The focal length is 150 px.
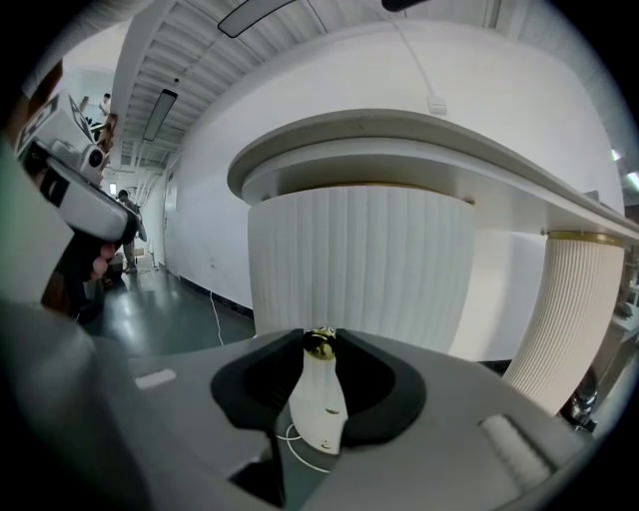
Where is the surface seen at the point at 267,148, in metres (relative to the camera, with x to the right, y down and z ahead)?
(-0.048, -0.100, 0.118)

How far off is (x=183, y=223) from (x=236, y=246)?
4.172ft

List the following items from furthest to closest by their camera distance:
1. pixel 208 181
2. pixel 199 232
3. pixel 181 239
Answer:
pixel 181 239
pixel 199 232
pixel 208 181

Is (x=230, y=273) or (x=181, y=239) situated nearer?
(x=230, y=273)

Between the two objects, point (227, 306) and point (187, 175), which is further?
point (187, 175)

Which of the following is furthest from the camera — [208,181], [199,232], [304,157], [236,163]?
[199,232]

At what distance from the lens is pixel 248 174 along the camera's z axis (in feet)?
0.52

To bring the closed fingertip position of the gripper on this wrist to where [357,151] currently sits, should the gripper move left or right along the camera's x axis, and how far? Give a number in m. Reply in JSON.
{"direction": "right", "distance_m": 0.037}

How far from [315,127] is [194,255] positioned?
198.6cm

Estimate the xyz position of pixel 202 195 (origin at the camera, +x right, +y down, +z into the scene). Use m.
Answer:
(-1.204, -0.628, 1.259)

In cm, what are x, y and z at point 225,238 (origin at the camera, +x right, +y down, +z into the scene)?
(-77.9, -14.9, 112.6)

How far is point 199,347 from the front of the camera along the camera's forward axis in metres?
0.70

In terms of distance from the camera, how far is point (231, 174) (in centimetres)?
16.9

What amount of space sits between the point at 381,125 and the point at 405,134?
0.066ft

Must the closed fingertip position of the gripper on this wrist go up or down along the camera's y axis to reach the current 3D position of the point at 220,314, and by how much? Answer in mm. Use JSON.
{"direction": "down", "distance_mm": 446}

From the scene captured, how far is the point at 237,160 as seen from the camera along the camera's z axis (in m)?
0.14

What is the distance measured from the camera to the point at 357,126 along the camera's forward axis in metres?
0.09

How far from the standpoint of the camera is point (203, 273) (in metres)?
1.39

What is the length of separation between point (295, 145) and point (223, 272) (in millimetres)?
1388

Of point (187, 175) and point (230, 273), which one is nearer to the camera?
point (230, 273)

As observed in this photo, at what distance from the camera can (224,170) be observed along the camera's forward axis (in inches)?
42.16

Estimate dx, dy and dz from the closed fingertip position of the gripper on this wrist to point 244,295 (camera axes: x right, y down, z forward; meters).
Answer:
(-0.589, 0.265, 0.998)

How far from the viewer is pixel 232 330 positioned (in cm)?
92.4

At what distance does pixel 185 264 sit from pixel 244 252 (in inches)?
54.33

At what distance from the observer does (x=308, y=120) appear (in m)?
0.09

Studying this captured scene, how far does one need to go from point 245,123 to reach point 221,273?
132.6 cm

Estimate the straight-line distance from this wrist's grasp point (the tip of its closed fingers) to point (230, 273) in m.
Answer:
1.28
